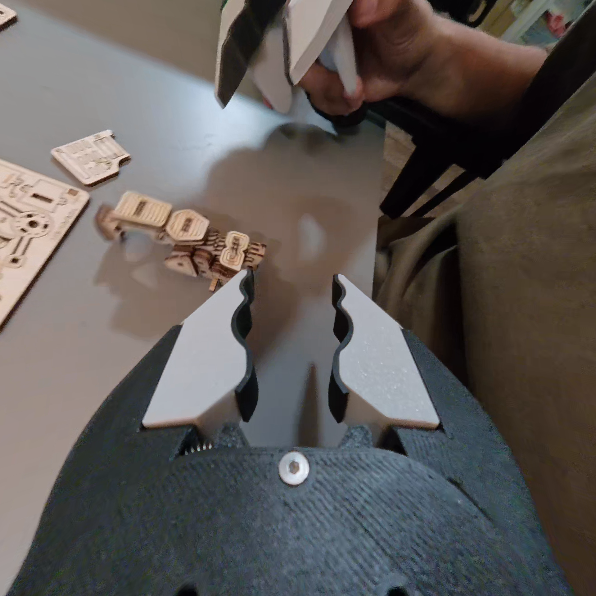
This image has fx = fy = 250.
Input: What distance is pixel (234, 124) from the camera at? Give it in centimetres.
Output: About 21.0 centimetres
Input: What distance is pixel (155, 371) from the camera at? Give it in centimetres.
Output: About 7.5 centimetres
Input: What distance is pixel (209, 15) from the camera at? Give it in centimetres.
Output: About 23.7 centimetres
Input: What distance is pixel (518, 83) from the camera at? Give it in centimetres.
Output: About 23.5 centimetres
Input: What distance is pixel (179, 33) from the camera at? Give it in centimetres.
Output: About 21.6 centimetres
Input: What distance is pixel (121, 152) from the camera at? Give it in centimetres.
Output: About 16.3 centimetres
